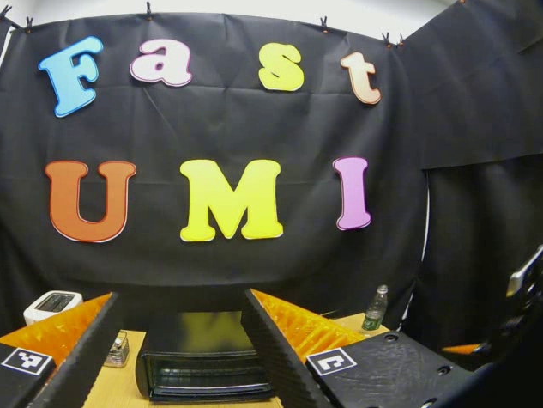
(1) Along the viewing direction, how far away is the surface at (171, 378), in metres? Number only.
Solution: 0.45
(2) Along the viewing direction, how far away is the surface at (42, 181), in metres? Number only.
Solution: 0.62
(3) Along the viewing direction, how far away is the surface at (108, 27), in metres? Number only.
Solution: 0.67
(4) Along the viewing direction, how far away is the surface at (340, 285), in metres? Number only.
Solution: 0.97
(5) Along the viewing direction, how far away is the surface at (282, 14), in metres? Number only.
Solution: 0.95
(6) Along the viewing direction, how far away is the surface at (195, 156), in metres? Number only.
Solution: 0.79
